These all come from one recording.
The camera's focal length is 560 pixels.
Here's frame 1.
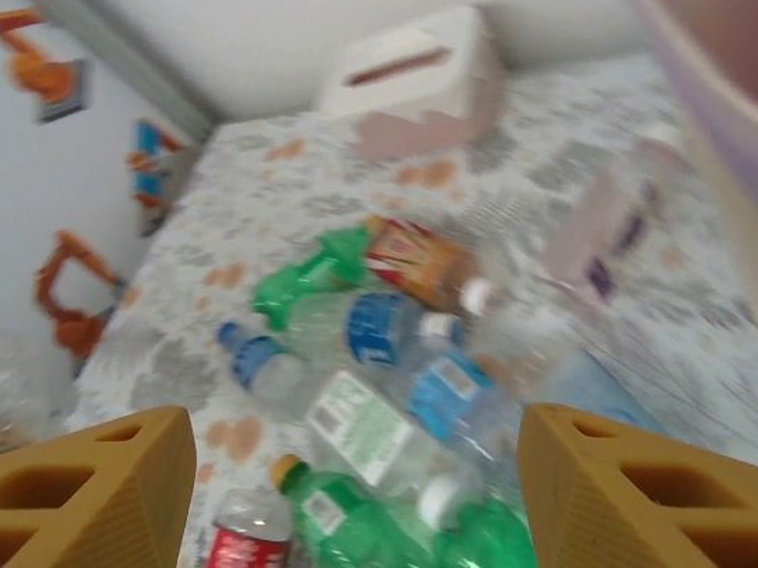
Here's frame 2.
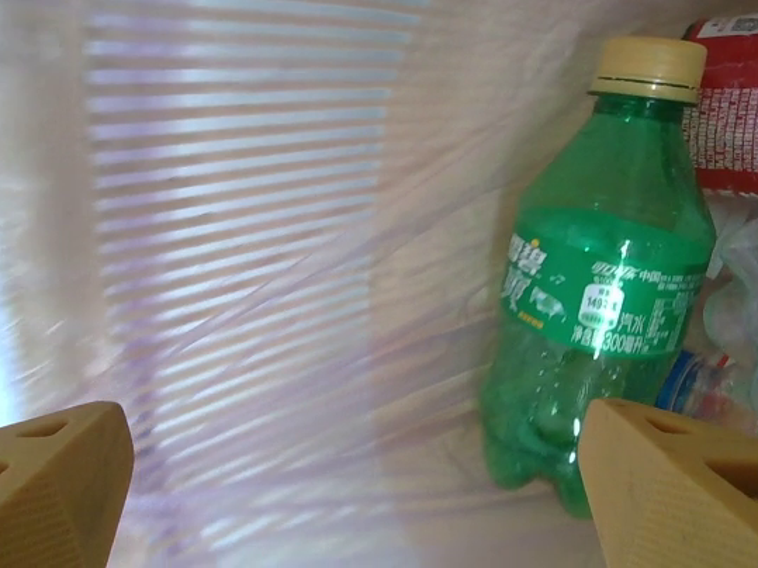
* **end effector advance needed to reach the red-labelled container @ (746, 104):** 100 mm
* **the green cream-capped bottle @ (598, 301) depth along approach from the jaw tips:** 69 mm
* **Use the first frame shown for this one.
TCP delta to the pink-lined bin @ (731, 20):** right: 169 mm, up: 47 mm, forward: 193 mm
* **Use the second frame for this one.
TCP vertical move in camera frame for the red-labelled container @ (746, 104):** up
